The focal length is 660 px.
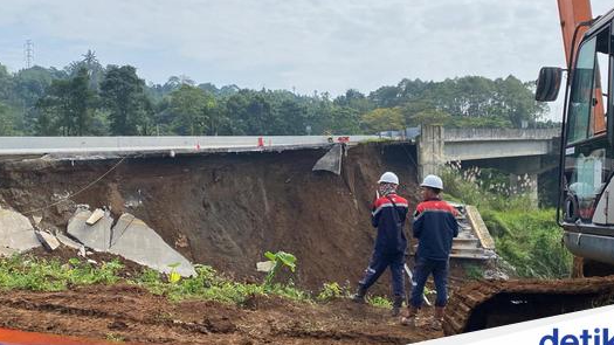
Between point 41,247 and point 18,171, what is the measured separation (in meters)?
2.18

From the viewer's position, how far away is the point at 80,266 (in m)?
11.4

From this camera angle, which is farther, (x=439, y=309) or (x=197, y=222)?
(x=197, y=222)

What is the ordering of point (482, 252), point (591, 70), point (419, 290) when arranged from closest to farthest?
point (591, 70) → point (419, 290) → point (482, 252)

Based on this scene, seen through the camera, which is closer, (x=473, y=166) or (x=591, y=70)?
(x=591, y=70)

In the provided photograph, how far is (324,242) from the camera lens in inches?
715

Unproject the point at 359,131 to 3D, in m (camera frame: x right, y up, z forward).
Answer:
(4.85, 3.77, 60.79)

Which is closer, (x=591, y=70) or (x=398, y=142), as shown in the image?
(x=591, y=70)

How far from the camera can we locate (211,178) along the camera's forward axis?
58.2ft

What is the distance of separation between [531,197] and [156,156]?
18.7 metres

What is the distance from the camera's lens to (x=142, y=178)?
1602 centimetres

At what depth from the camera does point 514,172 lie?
3613cm

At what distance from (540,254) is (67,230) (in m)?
14.7

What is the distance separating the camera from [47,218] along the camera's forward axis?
531 inches

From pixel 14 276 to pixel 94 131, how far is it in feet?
116

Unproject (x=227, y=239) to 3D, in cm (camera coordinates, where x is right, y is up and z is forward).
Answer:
(-204, -171, 1702)

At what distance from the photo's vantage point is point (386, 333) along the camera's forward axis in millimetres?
6572

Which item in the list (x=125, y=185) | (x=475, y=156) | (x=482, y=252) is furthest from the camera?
(x=475, y=156)

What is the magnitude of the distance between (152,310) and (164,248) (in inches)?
347

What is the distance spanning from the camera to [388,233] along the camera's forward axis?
27.4 feet

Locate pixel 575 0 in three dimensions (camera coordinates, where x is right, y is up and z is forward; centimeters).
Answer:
(319, 204, 779)

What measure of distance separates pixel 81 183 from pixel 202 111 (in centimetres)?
3358

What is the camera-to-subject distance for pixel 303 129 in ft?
188
